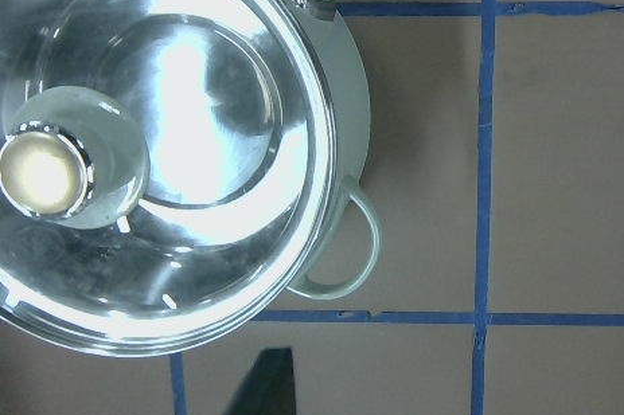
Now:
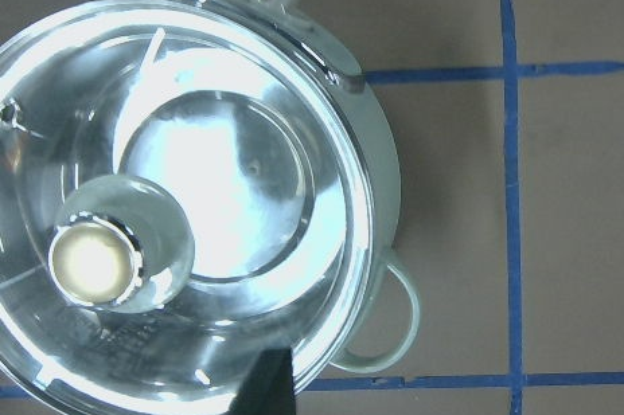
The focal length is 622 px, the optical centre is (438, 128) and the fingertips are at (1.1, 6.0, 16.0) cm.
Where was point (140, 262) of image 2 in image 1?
[90, 176]
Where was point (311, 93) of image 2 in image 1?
[274, 15]
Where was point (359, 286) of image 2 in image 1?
[318, 213]
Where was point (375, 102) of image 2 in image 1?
[347, 33]
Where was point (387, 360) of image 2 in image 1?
[347, 287]
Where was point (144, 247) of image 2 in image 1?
[94, 162]
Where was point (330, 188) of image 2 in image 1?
[298, 118]
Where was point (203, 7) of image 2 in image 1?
out of view
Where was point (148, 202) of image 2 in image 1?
[104, 118]
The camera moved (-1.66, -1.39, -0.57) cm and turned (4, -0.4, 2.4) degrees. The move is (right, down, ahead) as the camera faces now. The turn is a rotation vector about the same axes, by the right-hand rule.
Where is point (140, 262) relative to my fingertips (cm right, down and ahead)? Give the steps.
In image 1: (90, 176)
Lens distortion: small
Corrected for the turn = (90, 176) rotated by (-4, 0.4, -2.4) degrees = (96, 234)
Shift in x = 96 - 140 = -44 px
Pixels from centre = 96 - 438 = -342 px
Depth = (focal length × move right - pixels from centre × move ahead) / shift = (622 × (-1.66) - (-342) × (-0.57)) / (-44) = (-1032.52 - 194.94) / (-44) = -1227.46 / (-44) = 27.9 cm
Right of the camera = (x - centre x) × depth / focal length = (140 - 438) × 27.9 / 622 = -13.4 cm
Down from the camera = (y - centre y) × depth / focal length = (262 - 128) × 27.9 / 622 = 6.0 cm
Offset = (right, down, depth) - fingertips = (-13.4, 6.0, 27.9) - (1.1, 6.0, 16.0) = (-14.5, 0.0, 11.9) cm
If I closed now, would that point be between the fingertips? no
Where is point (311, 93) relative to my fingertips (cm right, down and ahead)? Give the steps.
In image 1: (274, 15)
Lens distortion: small
Corrected for the turn = (274, 15) rotated by (-4, 0.4, -2.4) degrees = (277, 66)
Shift in x = 277 - 311 = -34 px
Pixels from centre = 277 - 438 = -161 px
Depth = (focal length × move right - pixels from centre × move ahead) / shift = (622 × (-1.66) - (-161) × (-0.57)) / (-34) = (-1032.52 - 91.77) / (-34) = -1124.29 / (-34) = 33.1 cm
Right of the camera = (x - centre x) × depth / focal length = (311 - 438) × 33.1 / 622 = -6.8 cm
Down from the camera = (y - centre y) × depth / focal length = (93 - 128) × 33.1 / 622 = -1.9 cm
Offset = (right, down, depth) - fingertips = (-6.8, -1.9, 33.1) - (1.1, 6.0, 16.0) = (-7.9, -7.9, 17.1) cm
If I closed now, would that point be between the fingertips? no
